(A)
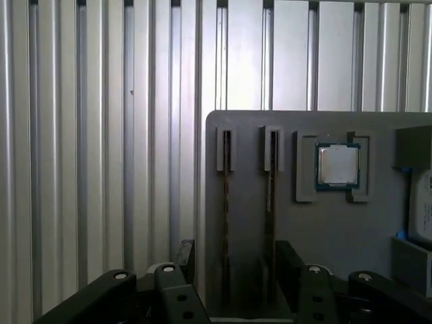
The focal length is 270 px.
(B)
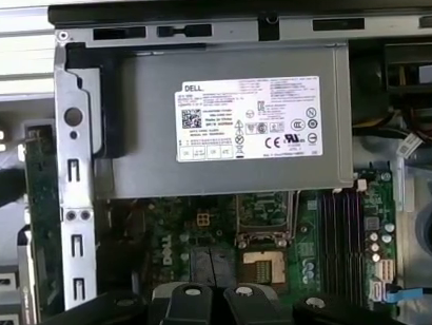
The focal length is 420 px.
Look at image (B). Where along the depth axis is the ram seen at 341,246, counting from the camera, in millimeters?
Somewhere near 378 millimeters.
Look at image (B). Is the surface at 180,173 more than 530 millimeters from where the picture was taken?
No
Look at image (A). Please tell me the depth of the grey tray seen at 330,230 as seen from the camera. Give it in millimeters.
Close to 226 millimeters.
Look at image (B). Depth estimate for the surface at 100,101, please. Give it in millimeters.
I'd estimate 204 millimeters.
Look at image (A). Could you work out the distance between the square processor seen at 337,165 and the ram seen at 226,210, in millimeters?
roughly 96 millimeters
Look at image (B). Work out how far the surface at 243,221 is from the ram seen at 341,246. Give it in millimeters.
Close to 88 millimeters.
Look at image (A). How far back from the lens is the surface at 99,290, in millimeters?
Close to 90 millimeters.
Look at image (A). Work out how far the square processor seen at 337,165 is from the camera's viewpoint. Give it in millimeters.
The square processor seen at 337,165 sits about 211 millimeters away.
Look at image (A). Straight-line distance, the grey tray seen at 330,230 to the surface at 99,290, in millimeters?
Close to 193 millimeters.
